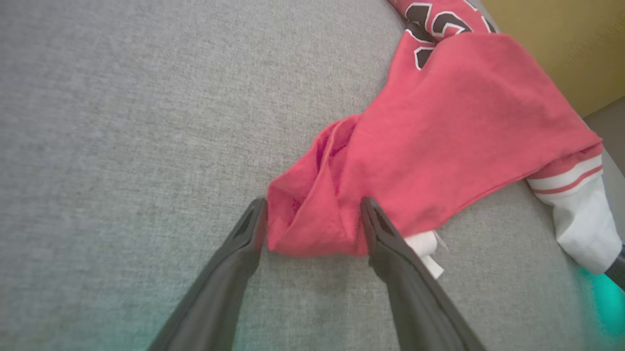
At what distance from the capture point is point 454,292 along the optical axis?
0.126 metres

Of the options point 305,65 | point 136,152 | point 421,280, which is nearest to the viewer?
point 421,280

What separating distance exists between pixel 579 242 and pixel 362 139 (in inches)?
8.22

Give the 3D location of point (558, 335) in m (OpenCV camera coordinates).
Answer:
(0.172, 0.104, 0.155)

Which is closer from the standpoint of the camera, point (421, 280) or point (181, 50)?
point (421, 280)

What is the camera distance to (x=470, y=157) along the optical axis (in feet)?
0.458

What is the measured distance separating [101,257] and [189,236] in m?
0.027

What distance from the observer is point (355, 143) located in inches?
4.30

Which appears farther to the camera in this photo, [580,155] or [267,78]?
[580,155]

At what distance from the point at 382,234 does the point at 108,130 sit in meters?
0.109

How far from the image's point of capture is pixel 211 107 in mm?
108

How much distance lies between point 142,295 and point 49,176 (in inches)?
2.02

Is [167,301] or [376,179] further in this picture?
[376,179]

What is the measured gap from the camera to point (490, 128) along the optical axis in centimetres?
14.4

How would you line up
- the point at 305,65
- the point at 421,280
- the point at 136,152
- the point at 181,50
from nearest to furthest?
the point at 421,280 < the point at 136,152 < the point at 181,50 < the point at 305,65

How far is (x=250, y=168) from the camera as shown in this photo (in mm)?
104

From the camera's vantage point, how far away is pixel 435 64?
0.135m

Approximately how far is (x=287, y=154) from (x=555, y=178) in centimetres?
19.9

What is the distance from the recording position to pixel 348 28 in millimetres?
181

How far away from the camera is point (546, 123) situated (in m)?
0.160

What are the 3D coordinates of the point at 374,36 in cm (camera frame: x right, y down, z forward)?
(5.0, -12.2, 19.1)

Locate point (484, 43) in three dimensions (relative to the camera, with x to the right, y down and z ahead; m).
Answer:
(0.108, -0.091, 0.145)

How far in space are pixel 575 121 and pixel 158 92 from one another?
27.1cm
